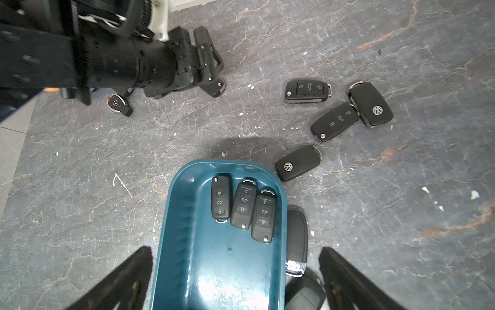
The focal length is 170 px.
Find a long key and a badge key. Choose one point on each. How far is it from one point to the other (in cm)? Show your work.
Long key: pixel (295, 236), depth ≈ 24.0 cm
Badge key: pixel (297, 162), depth ≈ 26.0 cm
Difference across the image ≈ 9.5 cm
Depth difference = 26.0 - 24.0 = 2.0 cm
Total distance = √(difference across the image² + depth difference²) = √(9.5² + 2.0²) = 9.7 cm
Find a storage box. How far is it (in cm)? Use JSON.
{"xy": [214, 268], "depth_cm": 27.2}
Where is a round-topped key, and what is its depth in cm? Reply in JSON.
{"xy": [119, 104], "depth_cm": 38.1}
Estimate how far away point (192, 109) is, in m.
0.345
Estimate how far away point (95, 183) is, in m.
0.377
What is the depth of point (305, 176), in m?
0.267
